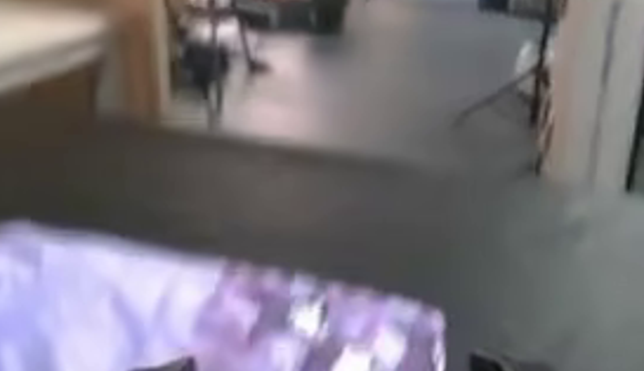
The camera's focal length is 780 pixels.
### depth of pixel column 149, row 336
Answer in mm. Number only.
356

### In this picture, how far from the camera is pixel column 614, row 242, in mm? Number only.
563

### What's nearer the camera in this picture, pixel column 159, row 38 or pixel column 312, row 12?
pixel column 159, row 38

